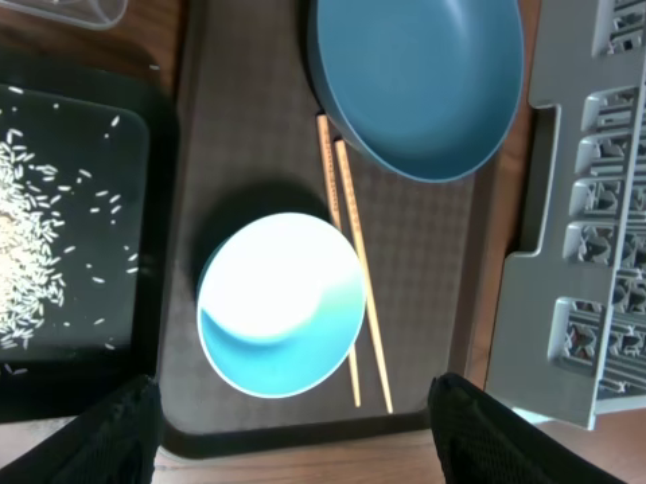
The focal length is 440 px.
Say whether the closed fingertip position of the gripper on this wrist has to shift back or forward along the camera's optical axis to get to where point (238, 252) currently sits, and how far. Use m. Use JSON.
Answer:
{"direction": "forward", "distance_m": 0.207}

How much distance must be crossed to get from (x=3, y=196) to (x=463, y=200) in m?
0.368

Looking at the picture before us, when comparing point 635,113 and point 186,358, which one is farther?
point 635,113

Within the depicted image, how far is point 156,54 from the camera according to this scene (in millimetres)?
271

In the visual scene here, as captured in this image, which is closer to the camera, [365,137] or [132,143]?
[132,143]

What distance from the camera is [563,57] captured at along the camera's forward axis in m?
0.437

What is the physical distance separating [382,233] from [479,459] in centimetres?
31.0

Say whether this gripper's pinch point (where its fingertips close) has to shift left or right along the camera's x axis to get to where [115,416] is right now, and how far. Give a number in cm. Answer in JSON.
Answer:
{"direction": "left", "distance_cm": 2.9}

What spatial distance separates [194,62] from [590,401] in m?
0.415

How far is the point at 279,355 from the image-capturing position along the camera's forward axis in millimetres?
316

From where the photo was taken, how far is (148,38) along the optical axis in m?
0.267

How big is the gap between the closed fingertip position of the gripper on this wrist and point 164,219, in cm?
18.5

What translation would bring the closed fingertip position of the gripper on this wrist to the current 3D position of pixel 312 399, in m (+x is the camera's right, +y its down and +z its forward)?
(-0.001, 0.094, 0.259)

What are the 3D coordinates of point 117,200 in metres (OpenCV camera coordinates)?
(-0.129, -0.026, 0.264)

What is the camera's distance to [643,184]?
51.9cm

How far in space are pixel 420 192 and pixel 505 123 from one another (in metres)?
0.088

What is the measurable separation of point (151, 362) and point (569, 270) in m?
0.365

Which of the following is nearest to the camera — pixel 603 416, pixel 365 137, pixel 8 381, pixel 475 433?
pixel 475 433

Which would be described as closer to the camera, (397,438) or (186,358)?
(186,358)

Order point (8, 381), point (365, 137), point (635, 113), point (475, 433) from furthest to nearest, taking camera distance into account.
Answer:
point (635, 113)
point (365, 137)
point (8, 381)
point (475, 433)

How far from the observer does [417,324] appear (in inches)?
16.04

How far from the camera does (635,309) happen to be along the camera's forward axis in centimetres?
58.7

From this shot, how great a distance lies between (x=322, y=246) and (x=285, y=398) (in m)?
0.126

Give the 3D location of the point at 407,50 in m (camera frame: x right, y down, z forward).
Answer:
(0.069, -0.160, 0.368)

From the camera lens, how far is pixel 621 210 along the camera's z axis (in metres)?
0.384

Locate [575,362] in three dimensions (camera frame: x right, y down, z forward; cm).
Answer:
(22.6, 10.8, 40.6)

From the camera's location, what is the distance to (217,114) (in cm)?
29.3
